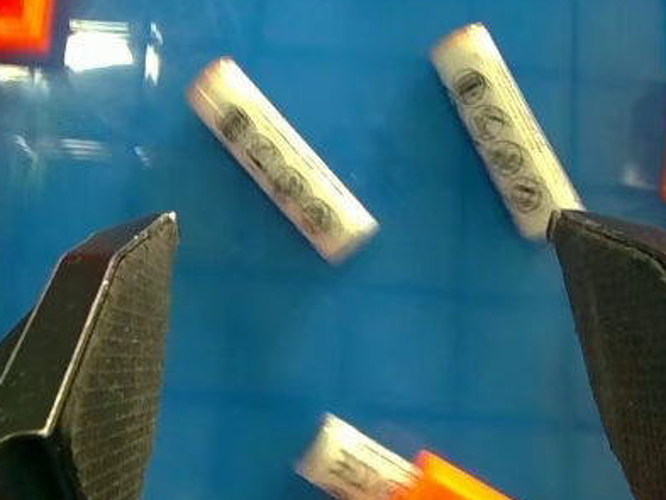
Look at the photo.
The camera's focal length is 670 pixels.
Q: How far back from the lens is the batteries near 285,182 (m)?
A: The camera is 0.143 metres from the batteries near 285,182.
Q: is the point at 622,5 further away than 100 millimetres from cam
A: yes
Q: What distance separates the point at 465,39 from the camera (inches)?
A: It's about 5.9 inches away.
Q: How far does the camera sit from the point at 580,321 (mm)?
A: Roughly 99 millimetres from the viewpoint.
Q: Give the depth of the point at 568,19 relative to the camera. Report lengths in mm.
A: Around 167 millimetres.
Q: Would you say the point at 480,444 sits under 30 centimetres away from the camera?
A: yes
